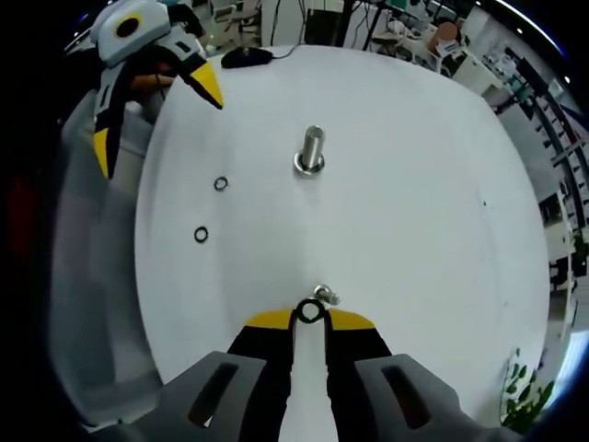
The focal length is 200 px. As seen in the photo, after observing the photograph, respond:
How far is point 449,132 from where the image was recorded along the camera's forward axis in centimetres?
29.3

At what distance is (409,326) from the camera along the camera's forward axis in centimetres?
18.8

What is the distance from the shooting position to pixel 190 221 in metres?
0.203

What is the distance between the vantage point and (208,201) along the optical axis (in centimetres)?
21.2

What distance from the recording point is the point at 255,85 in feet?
0.901

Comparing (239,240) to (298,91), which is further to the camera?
(298,91)

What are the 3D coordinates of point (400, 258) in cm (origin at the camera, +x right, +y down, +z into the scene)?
(11.9, 4.0, 21.0)

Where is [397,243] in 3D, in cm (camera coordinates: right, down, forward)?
(11.5, 2.2, 21.5)

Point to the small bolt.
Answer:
(324,295)

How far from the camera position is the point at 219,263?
19.4 centimetres

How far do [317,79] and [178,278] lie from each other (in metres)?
0.387

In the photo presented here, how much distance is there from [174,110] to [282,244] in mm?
310

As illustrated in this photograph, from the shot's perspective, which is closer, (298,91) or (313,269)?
(313,269)

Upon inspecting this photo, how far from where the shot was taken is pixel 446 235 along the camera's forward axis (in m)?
0.224

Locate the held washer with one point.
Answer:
[301,312]

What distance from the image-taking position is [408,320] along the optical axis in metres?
0.190

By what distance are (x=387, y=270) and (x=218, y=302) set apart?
0.626 feet

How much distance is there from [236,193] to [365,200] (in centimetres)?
15.3
